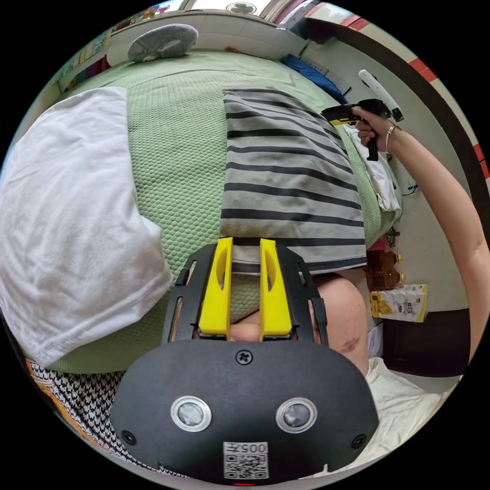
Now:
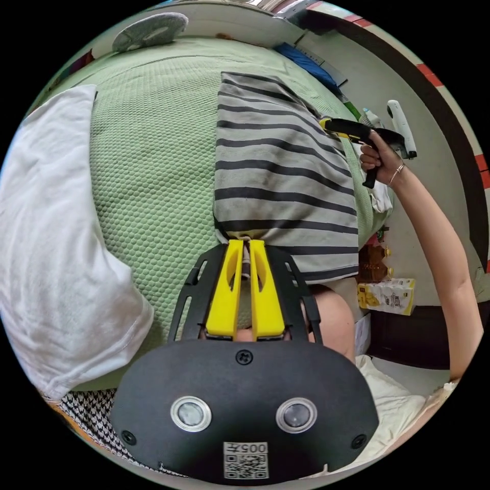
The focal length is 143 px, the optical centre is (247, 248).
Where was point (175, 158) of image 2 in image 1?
[200, 154]
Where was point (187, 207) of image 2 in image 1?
[210, 192]
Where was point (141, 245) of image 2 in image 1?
[168, 220]
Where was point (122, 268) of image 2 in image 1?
[153, 226]
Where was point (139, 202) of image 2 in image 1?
[169, 186]
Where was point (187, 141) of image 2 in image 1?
[210, 142]
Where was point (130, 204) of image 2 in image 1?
[161, 187]
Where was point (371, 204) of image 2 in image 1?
[378, 203]
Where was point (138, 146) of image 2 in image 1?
[169, 143]
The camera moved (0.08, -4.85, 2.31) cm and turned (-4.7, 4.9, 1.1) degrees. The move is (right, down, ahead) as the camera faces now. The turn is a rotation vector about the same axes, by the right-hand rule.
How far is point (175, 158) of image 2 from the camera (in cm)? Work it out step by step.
Same point in image 1: (200, 154)
Lens distortion: too large to triangulate
Depth by eye ≈ 16.0 cm
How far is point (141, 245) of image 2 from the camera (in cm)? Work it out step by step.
Same point in image 1: (168, 220)
Lens distortion: too large to triangulate
Depth by eye ≈ 14.3 cm
